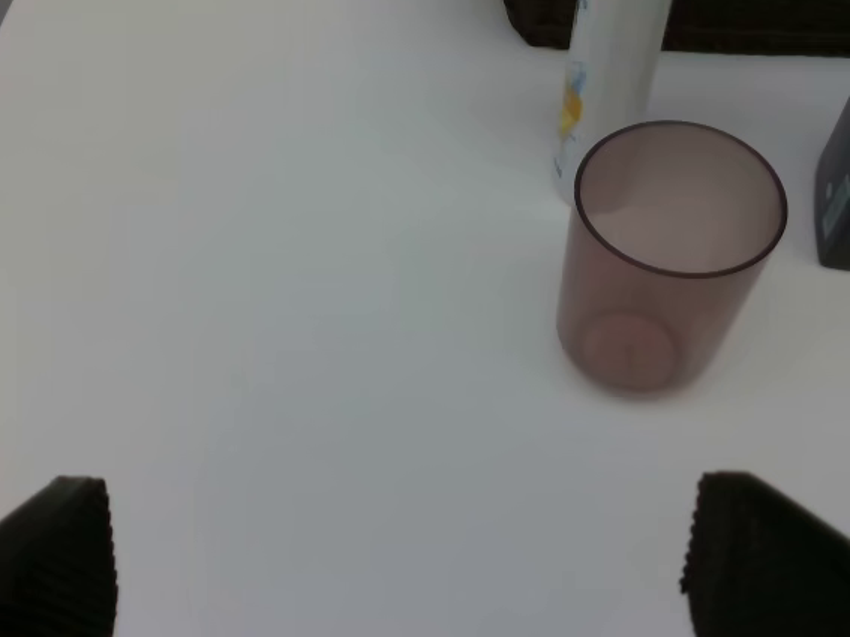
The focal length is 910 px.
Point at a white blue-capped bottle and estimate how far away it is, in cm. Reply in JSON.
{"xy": [618, 36], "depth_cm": 34.2}
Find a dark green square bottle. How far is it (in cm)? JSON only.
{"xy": [835, 195], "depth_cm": 38.3}
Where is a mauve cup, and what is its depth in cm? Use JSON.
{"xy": [669, 255], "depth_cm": 36.1}
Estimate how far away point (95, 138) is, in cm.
46.1
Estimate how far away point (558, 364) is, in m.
0.37
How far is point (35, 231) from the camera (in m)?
0.43
